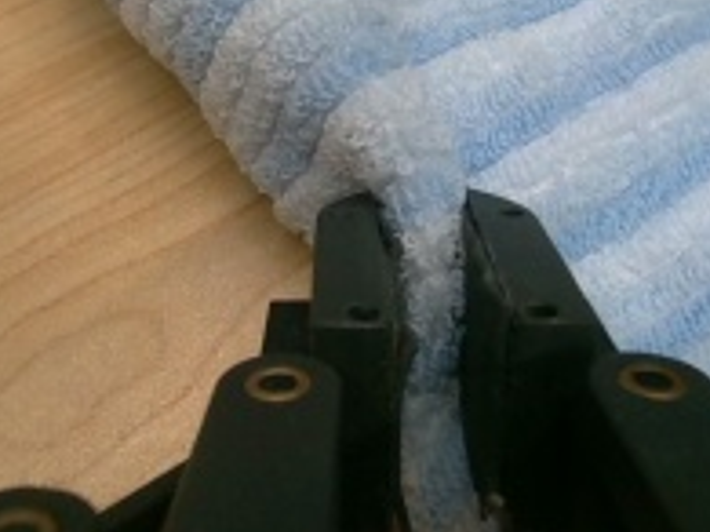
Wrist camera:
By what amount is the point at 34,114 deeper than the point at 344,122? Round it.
3 centimetres
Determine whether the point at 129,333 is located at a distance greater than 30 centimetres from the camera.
nope
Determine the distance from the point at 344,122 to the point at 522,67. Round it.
3 centimetres
